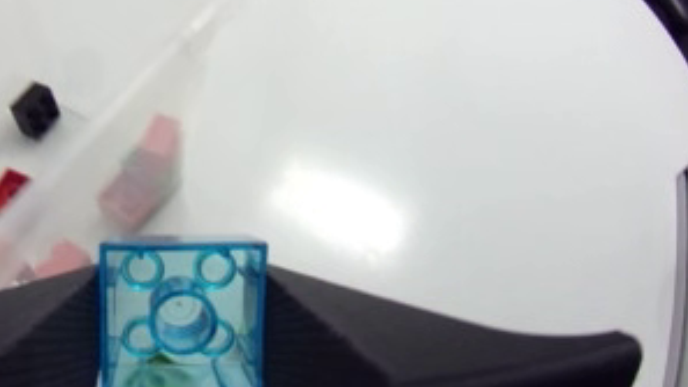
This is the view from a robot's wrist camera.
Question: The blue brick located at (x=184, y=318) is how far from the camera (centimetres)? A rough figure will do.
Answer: The camera is 9 centimetres from the blue brick located at (x=184, y=318).

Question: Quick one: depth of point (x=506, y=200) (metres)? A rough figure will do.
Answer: About 0.44 metres.

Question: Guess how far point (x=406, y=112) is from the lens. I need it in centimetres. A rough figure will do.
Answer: The camera is 46 centimetres from point (x=406, y=112).

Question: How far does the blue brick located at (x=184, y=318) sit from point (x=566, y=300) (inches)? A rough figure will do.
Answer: ~15 inches

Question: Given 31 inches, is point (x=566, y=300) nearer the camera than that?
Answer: yes

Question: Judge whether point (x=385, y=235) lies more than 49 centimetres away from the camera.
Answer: no

